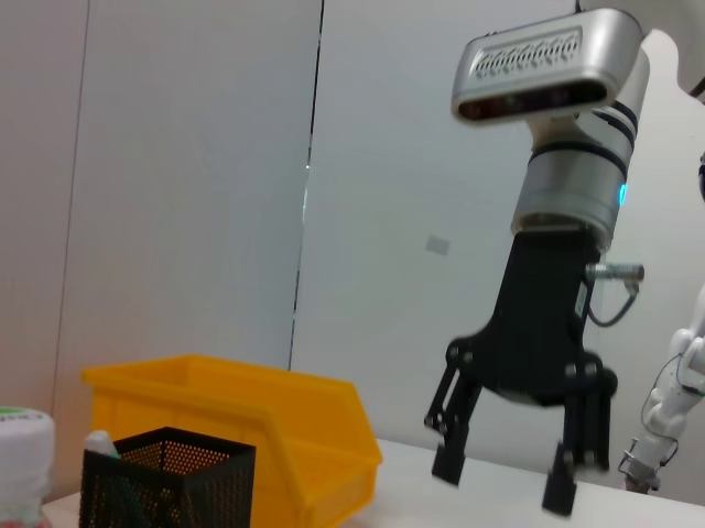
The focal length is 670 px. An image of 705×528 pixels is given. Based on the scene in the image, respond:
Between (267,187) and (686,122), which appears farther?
(686,122)

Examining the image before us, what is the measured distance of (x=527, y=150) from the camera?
83.7 cm

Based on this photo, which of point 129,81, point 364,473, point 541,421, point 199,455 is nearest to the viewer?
point 199,455

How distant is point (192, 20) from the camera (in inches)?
28.07

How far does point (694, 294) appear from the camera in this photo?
2309 mm

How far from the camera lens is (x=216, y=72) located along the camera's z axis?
754 millimetres

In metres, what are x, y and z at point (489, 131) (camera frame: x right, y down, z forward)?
(0.183, -0.172, 0.853)

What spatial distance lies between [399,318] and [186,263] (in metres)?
0.299

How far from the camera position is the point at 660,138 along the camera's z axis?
7.790 feet

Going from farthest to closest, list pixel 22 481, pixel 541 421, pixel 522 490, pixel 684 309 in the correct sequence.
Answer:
1. pixel 684 309
2. pixel 541 421
3. pixel 522 490
4. pixel 22 481

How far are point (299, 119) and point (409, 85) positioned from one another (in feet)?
0.509

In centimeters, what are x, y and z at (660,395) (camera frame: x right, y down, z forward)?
(82.6, 33.8, 177.7)

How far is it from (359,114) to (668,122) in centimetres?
185.0

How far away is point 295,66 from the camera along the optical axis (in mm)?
905

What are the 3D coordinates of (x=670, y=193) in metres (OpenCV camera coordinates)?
(1.126, -0.256, 2.350)

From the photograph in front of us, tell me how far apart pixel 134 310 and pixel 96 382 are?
12.9 centimetres

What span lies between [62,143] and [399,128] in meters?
0.458

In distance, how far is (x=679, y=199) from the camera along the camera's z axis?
7.672 feet

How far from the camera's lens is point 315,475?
0.589 m

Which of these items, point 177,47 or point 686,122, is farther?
point 686,122

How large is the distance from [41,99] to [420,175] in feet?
1.573

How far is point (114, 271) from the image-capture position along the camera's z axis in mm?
633

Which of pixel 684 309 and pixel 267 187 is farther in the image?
pixel 684 309
